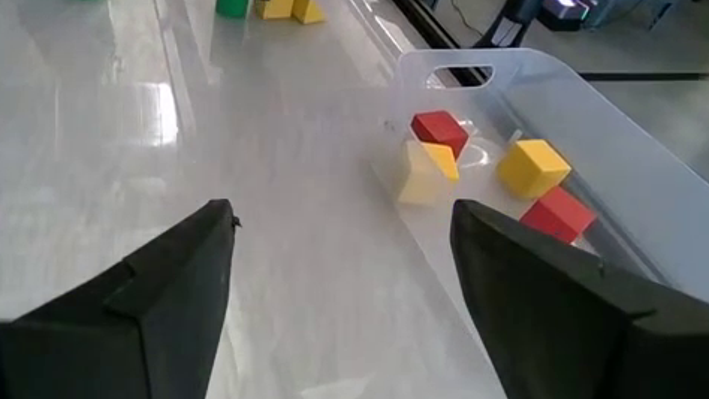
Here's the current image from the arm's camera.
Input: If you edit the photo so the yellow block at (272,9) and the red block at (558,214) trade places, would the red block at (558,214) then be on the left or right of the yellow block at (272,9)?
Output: left
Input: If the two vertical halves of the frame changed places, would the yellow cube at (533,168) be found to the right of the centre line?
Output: no
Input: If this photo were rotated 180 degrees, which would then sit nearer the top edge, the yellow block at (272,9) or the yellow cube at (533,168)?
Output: the yellow cube
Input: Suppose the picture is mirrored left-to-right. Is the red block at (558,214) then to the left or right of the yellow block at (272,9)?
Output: left
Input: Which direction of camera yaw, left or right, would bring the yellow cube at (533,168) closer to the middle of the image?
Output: right
